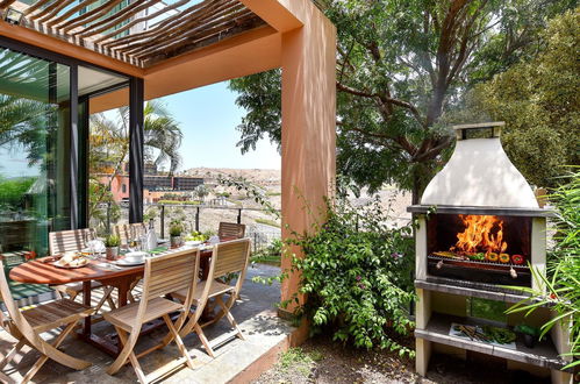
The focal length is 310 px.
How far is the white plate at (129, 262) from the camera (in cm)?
258.6
